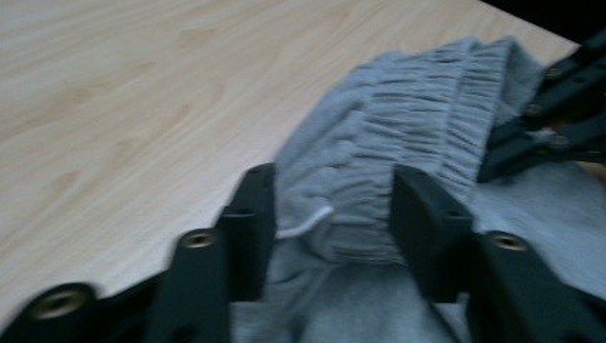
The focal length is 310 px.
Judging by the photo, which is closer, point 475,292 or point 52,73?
point 475,292

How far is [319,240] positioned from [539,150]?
0.14 meters

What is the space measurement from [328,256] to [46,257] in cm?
14.6

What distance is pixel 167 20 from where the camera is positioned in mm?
289

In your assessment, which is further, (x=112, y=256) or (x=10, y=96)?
(x=10, y=96)

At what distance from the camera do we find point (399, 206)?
94 mm

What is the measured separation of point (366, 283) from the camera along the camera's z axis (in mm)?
167

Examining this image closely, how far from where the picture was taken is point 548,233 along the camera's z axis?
19.2 cm

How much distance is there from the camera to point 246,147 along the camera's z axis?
215 millimetres

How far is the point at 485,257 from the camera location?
0.06m

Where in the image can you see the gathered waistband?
(420,135)

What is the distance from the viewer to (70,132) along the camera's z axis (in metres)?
0.20

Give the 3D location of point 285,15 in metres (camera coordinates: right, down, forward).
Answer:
(-0.019, -0.161, 0.317)

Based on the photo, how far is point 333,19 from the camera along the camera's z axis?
323 mm

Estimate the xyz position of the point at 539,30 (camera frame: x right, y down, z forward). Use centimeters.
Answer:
(28.0, -16.7, 36.5)

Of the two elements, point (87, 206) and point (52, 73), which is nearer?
point (87, 206)

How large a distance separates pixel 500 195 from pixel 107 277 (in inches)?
9.33
